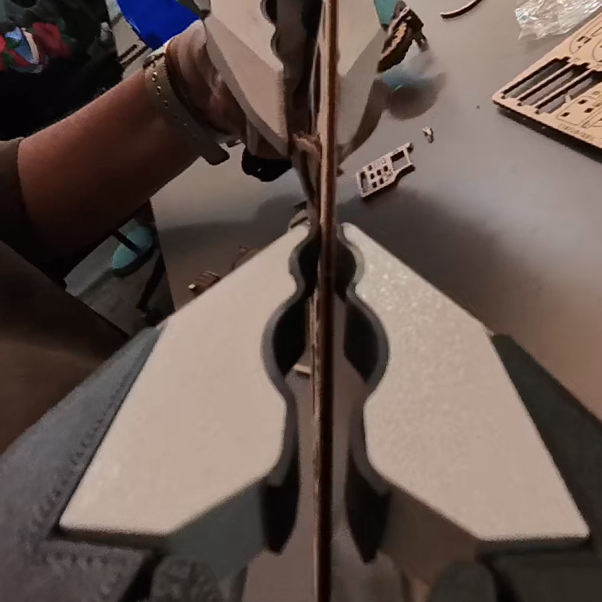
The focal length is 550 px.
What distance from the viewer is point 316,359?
14.6 cm

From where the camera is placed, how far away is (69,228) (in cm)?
42.6

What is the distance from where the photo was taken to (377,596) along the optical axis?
18.5 centimetres

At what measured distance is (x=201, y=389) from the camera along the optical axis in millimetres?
85

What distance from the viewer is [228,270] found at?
1.175ft

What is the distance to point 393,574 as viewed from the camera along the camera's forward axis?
186 millimetres

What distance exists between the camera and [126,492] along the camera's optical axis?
0.232 ft

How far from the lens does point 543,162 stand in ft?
0.83

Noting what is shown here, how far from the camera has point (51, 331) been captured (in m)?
0.37

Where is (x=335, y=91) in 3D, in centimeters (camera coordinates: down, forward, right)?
(-6.1, 15.6, 1.0)
